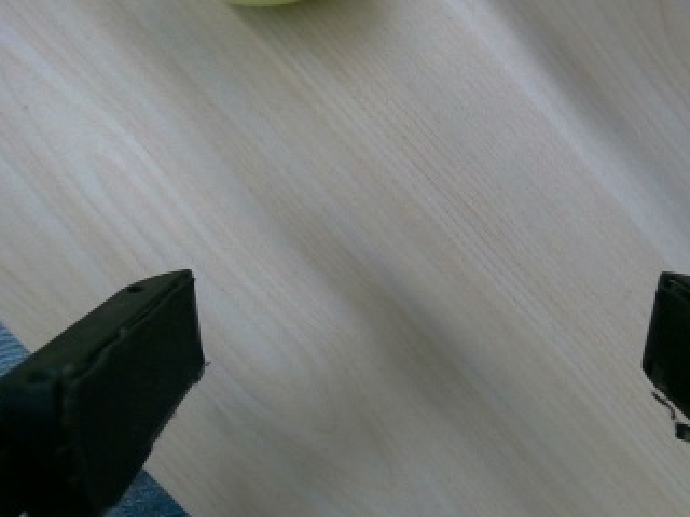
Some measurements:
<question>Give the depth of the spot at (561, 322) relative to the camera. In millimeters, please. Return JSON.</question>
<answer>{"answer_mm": 160}</answer>
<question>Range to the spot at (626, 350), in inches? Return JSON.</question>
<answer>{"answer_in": 6.3}</answer>
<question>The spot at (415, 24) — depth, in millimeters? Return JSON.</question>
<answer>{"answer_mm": 155}</answer>
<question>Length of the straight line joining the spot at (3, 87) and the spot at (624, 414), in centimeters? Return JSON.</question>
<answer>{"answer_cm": 24.3}</answer>
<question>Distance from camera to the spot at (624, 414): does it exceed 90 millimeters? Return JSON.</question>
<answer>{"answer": true}</answer>
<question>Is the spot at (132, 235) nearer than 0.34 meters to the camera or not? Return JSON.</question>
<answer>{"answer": true}</answer>
